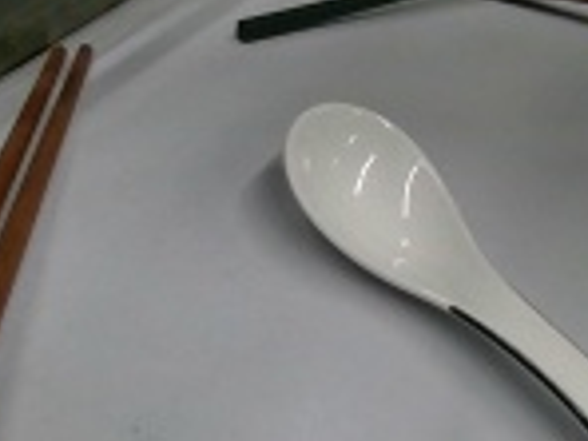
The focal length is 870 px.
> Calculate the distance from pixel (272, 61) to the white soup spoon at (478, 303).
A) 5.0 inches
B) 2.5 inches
A
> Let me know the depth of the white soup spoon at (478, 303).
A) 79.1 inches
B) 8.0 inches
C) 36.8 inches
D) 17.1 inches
B
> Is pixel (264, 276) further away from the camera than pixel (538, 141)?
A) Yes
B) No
B
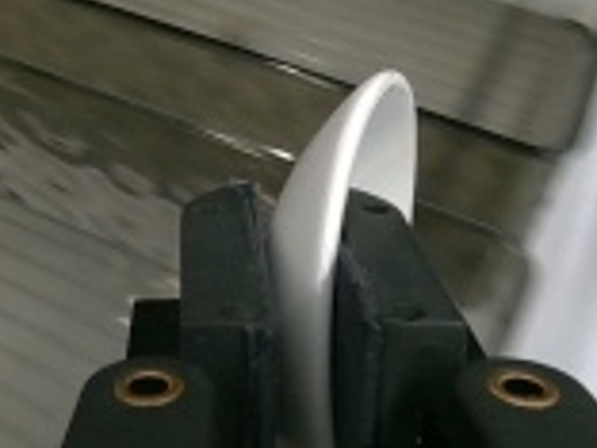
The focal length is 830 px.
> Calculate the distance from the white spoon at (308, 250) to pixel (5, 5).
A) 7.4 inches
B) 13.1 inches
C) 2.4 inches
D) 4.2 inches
A
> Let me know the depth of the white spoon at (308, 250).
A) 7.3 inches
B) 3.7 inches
B
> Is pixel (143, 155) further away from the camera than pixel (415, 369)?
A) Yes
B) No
A
